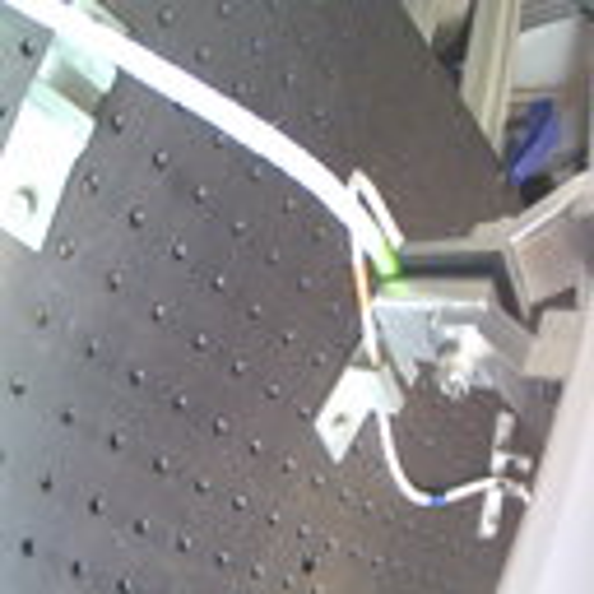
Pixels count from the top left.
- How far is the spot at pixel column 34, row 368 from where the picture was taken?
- About 19.4 centimeters
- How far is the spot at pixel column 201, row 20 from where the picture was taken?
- About 24.1 centimeters
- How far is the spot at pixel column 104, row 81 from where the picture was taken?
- About 19.4 centimeters
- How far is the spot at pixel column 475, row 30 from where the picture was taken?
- About 49.6 centimeters
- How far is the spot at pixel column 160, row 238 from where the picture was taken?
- About 23.0 centimeters
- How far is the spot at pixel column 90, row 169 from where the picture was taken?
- About 20.8 centimeters
